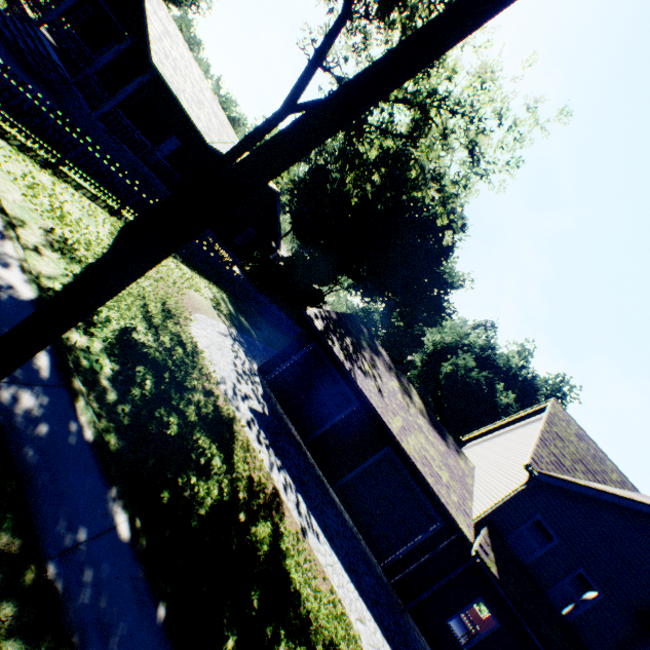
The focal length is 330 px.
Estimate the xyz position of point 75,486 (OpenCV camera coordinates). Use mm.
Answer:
(-3170, 2049, 4165)

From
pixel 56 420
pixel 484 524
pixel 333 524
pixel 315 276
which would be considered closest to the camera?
pixel 56 420

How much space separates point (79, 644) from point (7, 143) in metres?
11.1

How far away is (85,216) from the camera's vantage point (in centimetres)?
980

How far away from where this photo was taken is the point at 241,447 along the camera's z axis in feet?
29.4

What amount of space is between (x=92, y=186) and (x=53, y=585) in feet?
40.3

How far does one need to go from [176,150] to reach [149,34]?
6.14 m

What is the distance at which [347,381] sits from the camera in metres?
14.5

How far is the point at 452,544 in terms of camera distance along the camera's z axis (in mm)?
12459

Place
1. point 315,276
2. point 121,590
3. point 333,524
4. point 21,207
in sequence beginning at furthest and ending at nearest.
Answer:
point 315,276 → point 333,524 → point 21,207 → point 121,590

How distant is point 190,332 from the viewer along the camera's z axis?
11.0 m

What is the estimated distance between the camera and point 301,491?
421 inches

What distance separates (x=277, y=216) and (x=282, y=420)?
17.2 meters

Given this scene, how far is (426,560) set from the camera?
1249cm

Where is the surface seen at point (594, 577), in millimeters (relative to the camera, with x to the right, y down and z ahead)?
(9456, 8888, 11498)

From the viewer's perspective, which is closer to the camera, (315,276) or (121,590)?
(121,590)

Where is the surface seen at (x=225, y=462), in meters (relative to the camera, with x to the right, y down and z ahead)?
(-2.37, 3.28, 7.80)

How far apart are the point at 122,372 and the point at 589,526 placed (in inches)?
628

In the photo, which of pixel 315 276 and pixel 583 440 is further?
pixel 315 276

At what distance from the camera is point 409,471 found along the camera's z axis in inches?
523

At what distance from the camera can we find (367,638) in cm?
831

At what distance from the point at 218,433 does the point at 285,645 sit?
4.32 meters
